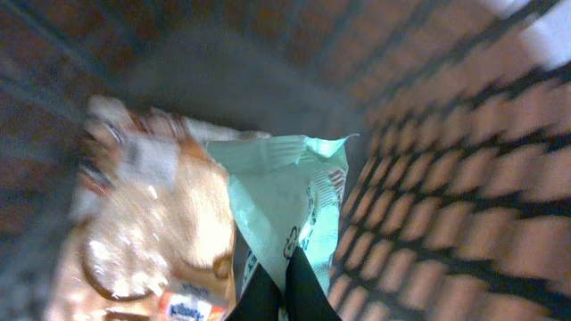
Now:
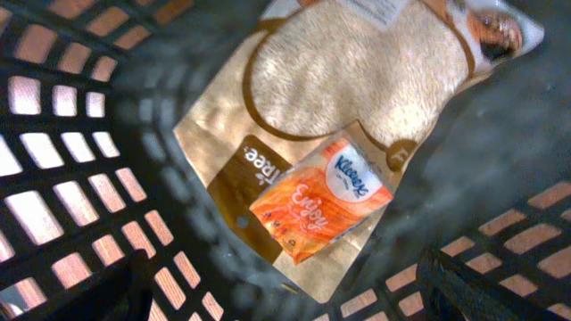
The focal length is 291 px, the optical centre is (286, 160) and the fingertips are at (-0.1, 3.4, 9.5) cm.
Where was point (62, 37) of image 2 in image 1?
out of view
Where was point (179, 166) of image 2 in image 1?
out of view
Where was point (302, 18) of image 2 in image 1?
[110, 206]
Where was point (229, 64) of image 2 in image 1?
[63, 264]
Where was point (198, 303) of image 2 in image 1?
out of view
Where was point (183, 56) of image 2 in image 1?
[18, 278]
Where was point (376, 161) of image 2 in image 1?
[205, 286]
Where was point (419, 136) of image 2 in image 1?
[229, 245]
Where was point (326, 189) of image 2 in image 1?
out of view
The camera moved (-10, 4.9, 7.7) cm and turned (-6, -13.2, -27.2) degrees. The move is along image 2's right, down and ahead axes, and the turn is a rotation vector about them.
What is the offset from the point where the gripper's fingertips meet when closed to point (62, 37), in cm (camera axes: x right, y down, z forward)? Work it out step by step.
Same point in image 1: out of view, so can't triangulate
Depth ≈ 15.6 cm
Right of the camera ≈ -12.2 cm
Down from the camera ≈ -6.7 cm
From the fingertips = (right, down, depth) - fingertips = (-12.2, -6.7, 15.6) - (-0.1, 3.4, 9.5) = (-12.1, -10.1, 6.1) cm
If I closed now, would that point be between the fingertips? no
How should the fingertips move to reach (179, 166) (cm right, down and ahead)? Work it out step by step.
Same point in image 1: out of view, so can't triangulate
Depth ≈ 21.8 cm
Right of the camera = (x - centre x) * depth / focal length = (179 - 286) * 21.8 / 291 = -8.0 cm
Down from the camera = (y - centre y) * depth / focal length = (166 - 160) * 21.8 / 291 = 0.4 cm
From the fingertips = (right, down, depth) - fingertips = (-8.0, 0.4, 21.8) - (-0.1, 3.4, 9.5) = (-7.9, -3.0, 12.3) cm
If I closed now, would that point be between the fingertips? no
